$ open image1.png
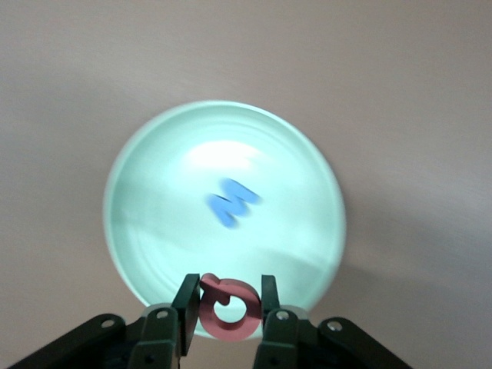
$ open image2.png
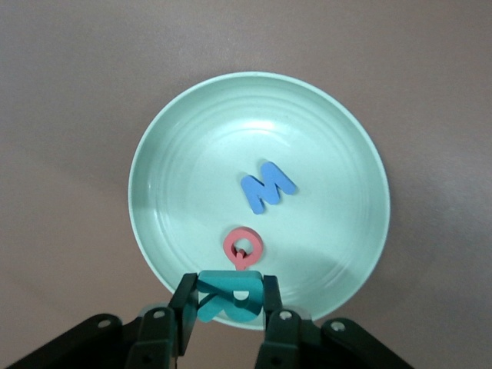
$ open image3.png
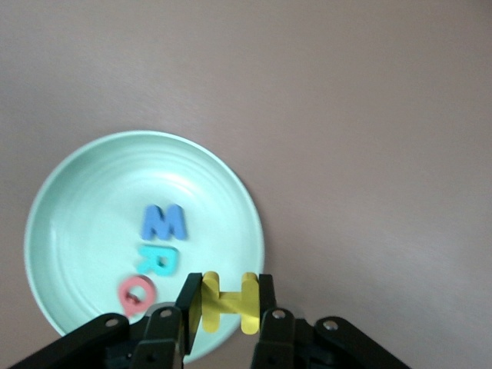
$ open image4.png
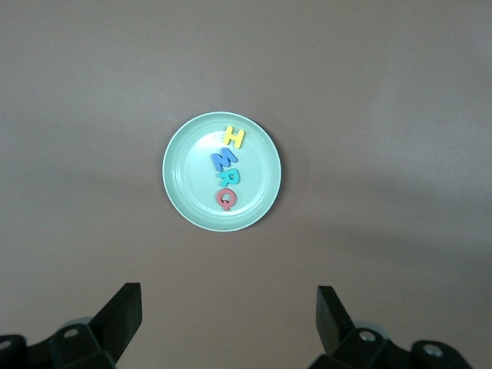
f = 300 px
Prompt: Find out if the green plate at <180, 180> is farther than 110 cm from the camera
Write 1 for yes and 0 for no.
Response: 0

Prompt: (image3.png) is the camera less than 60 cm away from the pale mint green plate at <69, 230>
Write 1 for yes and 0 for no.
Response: 1

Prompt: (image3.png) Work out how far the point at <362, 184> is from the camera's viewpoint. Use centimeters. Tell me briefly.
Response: Depth: 27.1 cm.

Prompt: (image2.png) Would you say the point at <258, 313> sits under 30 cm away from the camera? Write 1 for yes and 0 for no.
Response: 1

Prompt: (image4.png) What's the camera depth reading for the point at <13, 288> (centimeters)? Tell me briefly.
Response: It's 59.2 cm away.

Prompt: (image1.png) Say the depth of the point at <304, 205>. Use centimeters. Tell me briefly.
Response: The camera is 25.0 cm from the point at <304, 205>.

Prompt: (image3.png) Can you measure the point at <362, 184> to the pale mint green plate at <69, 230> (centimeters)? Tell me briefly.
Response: Around 26.7 cm, point to point.

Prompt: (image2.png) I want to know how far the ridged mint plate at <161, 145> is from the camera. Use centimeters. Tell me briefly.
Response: Its depth is about 23.9 cm.

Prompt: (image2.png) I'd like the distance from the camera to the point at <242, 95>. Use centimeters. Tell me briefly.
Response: Somewhere near 22.1 cm.

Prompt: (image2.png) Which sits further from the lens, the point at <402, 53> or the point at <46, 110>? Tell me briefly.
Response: The point at <46, 110>, it's more distant.

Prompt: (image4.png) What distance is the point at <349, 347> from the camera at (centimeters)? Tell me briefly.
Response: Its depth is about 9.8 cm.

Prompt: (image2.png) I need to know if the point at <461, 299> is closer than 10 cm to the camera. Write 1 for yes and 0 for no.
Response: 0

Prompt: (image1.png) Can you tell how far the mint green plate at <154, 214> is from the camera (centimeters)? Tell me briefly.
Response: 27.2 cm or so.

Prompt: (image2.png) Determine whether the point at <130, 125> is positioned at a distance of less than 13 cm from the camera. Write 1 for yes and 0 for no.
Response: 0

